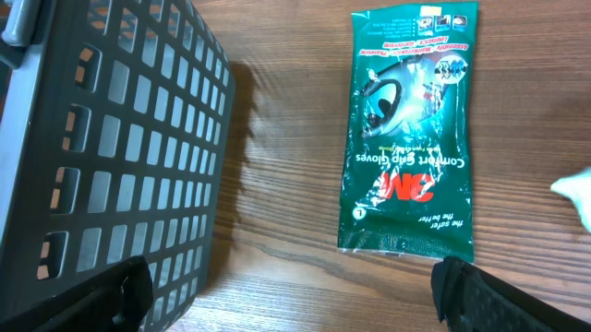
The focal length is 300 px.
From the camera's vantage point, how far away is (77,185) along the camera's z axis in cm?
17.0

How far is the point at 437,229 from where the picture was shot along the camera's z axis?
12.57 inches

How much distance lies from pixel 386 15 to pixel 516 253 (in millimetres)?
305

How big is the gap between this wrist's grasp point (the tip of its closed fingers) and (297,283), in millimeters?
291

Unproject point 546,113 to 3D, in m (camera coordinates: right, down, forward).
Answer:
(0.270, -0.057, 0.319)

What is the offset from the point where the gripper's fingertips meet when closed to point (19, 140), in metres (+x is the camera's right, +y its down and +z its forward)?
(-0.126, -0.046, 0.041)

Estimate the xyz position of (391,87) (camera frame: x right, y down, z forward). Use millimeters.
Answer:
(112, -93, 349)

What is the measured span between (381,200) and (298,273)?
13.5 cm

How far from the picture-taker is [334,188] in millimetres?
367

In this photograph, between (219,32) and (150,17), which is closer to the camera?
(150,17)

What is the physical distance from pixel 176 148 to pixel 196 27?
12.0cm

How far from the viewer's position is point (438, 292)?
0.323ft

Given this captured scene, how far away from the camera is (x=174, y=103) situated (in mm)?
261

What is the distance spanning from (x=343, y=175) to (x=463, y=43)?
0.199 metres

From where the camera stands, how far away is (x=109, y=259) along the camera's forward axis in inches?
7.94

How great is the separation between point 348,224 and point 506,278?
0.172 meters

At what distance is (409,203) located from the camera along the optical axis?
1.080 ft

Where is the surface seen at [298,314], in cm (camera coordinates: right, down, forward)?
(0.3, 17.9, 36.1)

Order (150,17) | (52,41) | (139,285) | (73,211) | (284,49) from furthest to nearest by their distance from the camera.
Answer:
(284,49) > (150,17) > (73,211) > (52,41) > (139,285)

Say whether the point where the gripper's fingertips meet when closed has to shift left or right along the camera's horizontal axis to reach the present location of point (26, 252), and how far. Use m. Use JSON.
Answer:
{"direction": "left", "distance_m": 0.130}

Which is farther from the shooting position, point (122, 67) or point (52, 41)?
point (122, 67)

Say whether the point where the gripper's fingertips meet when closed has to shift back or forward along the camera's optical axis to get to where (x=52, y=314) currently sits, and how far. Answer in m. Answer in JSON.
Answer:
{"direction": "back", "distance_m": 0.036}

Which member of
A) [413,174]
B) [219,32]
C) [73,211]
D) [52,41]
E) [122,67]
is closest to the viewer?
[52,41]

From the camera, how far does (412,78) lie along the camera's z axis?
34.2 centimetres

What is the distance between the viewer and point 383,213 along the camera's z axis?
33.6 centimetres

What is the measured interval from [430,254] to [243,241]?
224 mm

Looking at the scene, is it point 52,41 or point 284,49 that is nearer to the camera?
point 52,41
